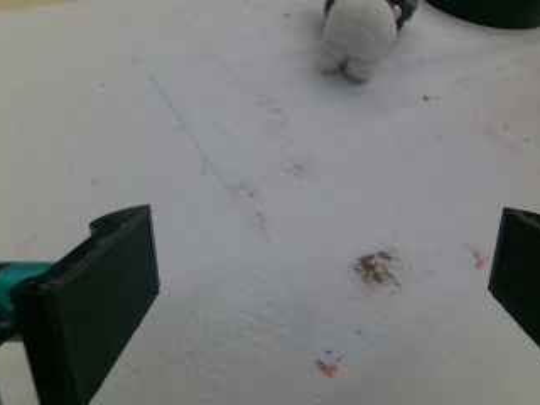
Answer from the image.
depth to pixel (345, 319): 16.1 cm
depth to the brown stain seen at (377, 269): 17.8 cm
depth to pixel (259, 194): 20.4 cm
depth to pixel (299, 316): 16.2 cm
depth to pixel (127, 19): 31.8 cm
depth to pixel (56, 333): 5.9 cm
